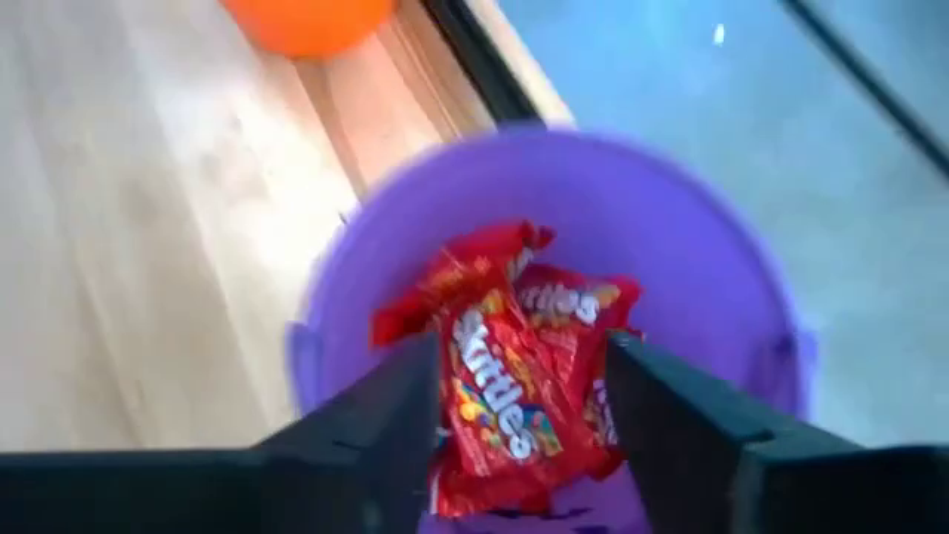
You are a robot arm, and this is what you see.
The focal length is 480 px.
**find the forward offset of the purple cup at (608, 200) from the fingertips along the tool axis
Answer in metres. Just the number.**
0.066

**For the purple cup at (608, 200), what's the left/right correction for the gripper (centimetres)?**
right by 3.2

